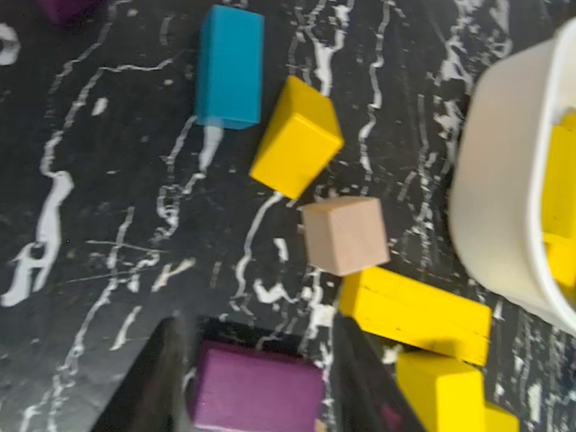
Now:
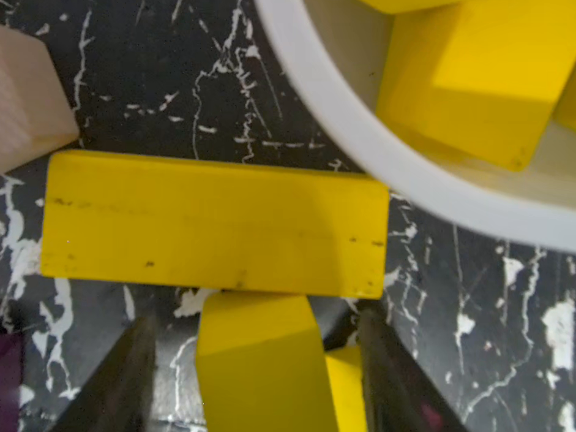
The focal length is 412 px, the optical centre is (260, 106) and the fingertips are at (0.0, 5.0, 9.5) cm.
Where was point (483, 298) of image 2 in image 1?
[507, 376]
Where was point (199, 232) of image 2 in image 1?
[420, 317]
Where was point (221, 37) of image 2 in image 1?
[416, 214]
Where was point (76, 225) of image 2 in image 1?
[372, 302]
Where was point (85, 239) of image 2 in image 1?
[374, 310]
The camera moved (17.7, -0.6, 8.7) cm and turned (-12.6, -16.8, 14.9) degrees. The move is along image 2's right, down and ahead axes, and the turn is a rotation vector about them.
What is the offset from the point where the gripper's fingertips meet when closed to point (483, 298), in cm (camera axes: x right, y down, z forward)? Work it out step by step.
Match in image 1: (507, 376)
Lens distortion: small
Corrected for the turn = (507, 376) rotated by (12.6, 16.8, -14.9) degrees = (736, 219)
Disparity in x = 736 - 483 = 253 px
Pixels from centre = 736 - 260 = 476 px
Depth = (focal length × move right - pixels from centre × move ahead) / disparity = (412 × 17.7 - 476 × 8.7) / 253 = (7292.4 - 4141.2) / 253 = 3151.2 / 253 = 12.5 cm
Right of the camera ≈ 6.8 cm
Down from the camera ≈ 5.5 cm
Offset = (right, down, depth) - fingertips = (6.8, 5.5, 12.5) - (0.0, 5.0, 9.5) = (6.8, 0.5, 3.0) cm
Would the fingertips close on that exact spot? no
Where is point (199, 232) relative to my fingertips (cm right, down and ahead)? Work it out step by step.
Match in image 1: (420, 317)
Lens distortion: small
Corrected for the turn = (420, 317) rotated by (12.6, 16.8, -14.9) degrees = (607, 173)
Disparity in x = 607 - 199 = 408 px
Pixels from centre = 607 - 260 = 347 px
Depth = (focal length × move right - pixels from centre × move ahead) / disparity = (412 × 17.7 - 347 × 8.7) / 408 = (7292.4 - 3018.9) / 408 = 4273.5 / 408 = 10.5 cm
Right of the camera ≈ -1.6 cm
Down from the camera ≈ 3.0 cm
Offset = (right, down, depth) - fingertips = (-1.6, 3.0, 10.5) - (0.0, 5.0, 9.5) = (-1.6, -2.0, 1.0) cm
Would the fingertips close on that exact spot? no
